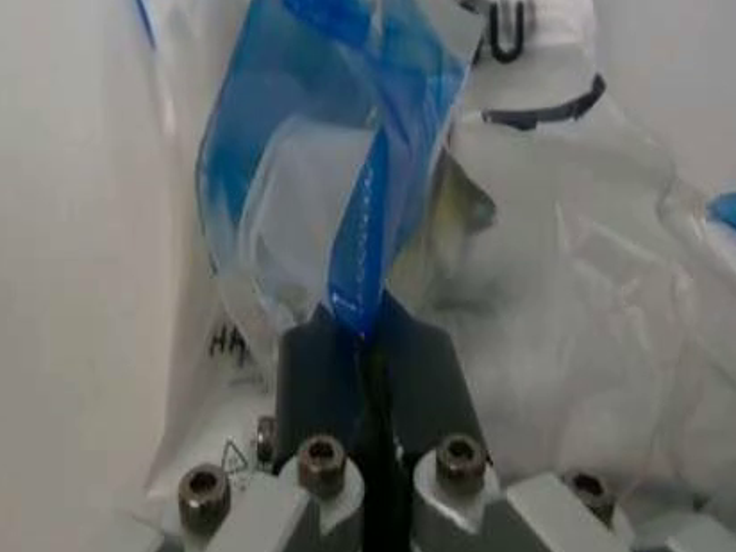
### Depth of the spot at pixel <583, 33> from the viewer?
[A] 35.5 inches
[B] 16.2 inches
B

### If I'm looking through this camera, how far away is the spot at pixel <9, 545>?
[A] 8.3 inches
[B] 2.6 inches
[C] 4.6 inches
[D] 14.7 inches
D

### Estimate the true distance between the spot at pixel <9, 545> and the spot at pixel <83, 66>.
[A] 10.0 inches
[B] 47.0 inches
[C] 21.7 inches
A

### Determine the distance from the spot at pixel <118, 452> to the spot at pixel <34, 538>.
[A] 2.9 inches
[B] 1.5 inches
A

